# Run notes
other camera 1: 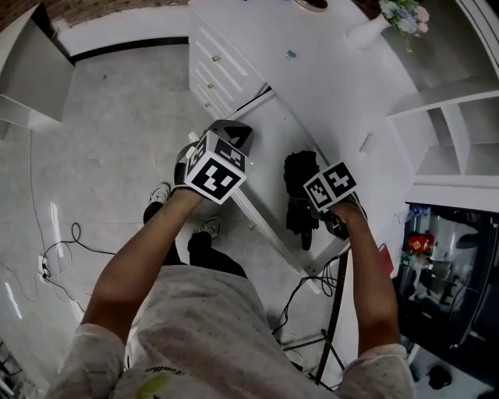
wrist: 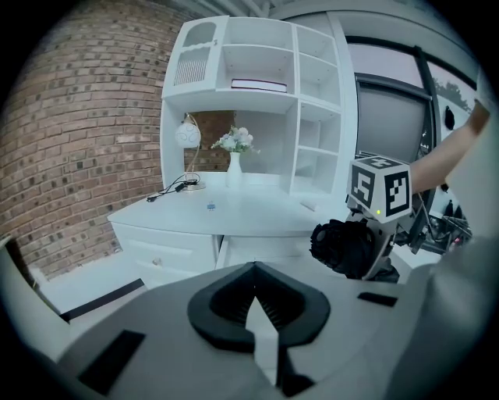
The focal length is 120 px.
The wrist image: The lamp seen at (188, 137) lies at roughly 18.6 in from the camera.
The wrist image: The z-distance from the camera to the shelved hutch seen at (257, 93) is 17.6 in.
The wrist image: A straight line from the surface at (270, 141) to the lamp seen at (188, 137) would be 30.2 in long.
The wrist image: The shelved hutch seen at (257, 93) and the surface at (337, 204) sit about 26.1 in from each other.
